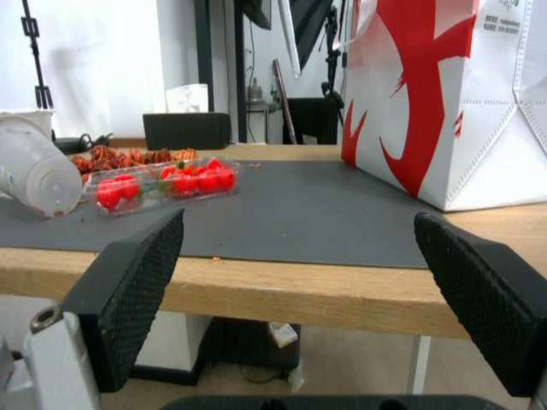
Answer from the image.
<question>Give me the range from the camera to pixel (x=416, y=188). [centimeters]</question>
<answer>38</answer>
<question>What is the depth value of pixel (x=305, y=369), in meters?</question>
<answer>1.25</answer>
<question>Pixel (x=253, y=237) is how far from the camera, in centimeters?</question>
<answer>29</answer>
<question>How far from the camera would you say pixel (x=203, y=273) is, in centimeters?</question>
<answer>24</answer>
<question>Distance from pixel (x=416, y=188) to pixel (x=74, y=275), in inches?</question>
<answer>16</answer>
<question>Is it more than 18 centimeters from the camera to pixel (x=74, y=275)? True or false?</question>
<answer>True.</answer>
